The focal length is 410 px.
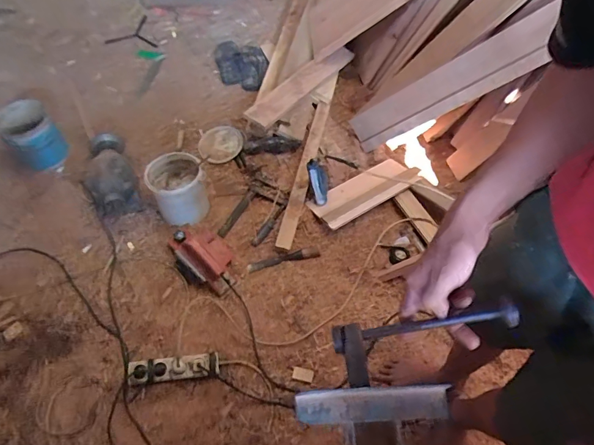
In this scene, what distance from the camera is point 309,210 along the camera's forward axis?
5.068 ft

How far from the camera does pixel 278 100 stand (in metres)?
1.77

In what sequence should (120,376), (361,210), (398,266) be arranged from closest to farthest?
(120,376) < (398,266) < (361,210)

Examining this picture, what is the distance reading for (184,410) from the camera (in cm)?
116.5

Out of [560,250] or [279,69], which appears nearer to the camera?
[560,250]

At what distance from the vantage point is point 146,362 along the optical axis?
3.963ft

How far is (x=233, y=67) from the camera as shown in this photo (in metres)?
2.12

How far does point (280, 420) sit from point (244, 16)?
223.9 centimetres

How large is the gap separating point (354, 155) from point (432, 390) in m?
1.48

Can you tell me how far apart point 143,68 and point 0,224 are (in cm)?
106.1

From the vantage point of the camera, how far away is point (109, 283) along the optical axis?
141.6 centimetres

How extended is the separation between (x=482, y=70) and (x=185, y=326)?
1313 millimetres

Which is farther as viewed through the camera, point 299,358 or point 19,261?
point 19,261

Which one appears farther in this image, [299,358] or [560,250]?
[299,358]

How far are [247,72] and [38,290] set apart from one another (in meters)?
1.38

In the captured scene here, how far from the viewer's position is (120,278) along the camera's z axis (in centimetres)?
142.3

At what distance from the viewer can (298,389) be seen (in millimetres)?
1216

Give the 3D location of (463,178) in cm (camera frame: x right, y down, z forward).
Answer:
(67.5, -18.0, 165.0)

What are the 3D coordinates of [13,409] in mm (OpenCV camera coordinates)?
(-796, 523, 1142)

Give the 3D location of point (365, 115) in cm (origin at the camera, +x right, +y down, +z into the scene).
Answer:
(29.4, -45.9, 174.1)

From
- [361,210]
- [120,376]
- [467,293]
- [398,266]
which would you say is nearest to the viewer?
[467,293]

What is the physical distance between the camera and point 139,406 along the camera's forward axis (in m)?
1.15

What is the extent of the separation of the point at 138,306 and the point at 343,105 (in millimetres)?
1272
